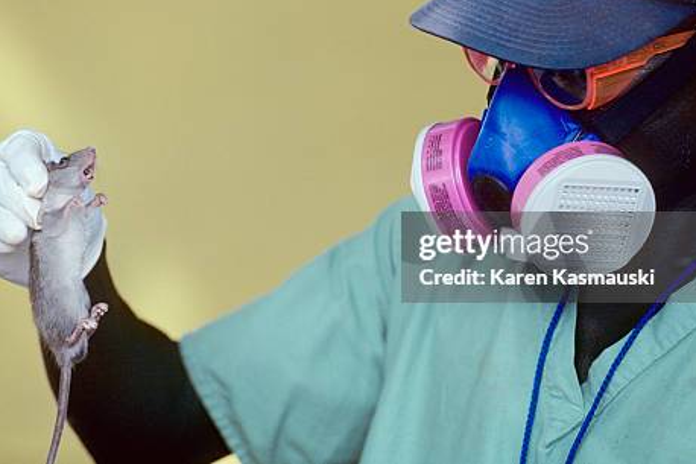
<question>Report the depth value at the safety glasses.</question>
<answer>about 119.0 centimetres</answer>
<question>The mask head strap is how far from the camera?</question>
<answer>about 119.6 centimetres</answer>
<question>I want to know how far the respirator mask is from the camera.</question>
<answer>about 118.3 centimetres</answer>
